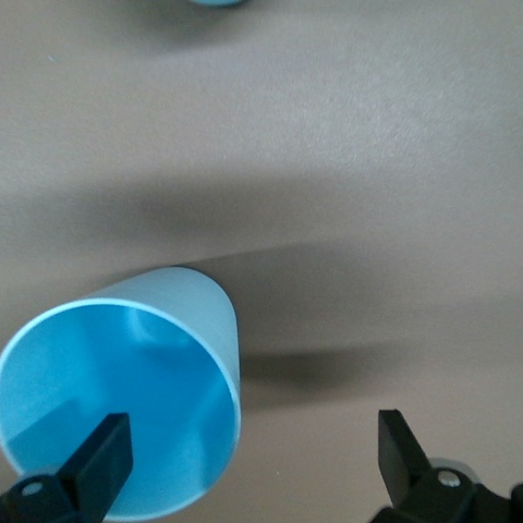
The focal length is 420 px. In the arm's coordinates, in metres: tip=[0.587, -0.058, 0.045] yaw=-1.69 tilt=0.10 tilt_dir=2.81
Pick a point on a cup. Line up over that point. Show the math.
Cup: at (144, 348)
Where the gripper would land: (263, 362)
Gap right in the picture ≈ -0.058 m
Gap up in the picture ≈ 0.009 m
Picture right, in the arm's axes = (cos(yaw), sin(yaw)) = (cos(-1.69), sin(-1.69)) = (-0.119, -0.993)
Picture up, in the arm's axes = (-sin(yaw), cos(yaw)) = (0.993, -0.119)
Move = gap right × picture right + gap up × picture up = -0.058 × (-0.119, -0.993) + 0.009 × (0.993, -0.119) = (0.016, 0.057) m
New position = tip + move = (0.587, -0.058) + (0.016, 0.057) = (0.603, -0.001) m
Distance to move = √(0.016² + 0.057²) = 0.059 m
Lined up before the move (within 0.02 m)? 0.059 ≥ 0.02, so no
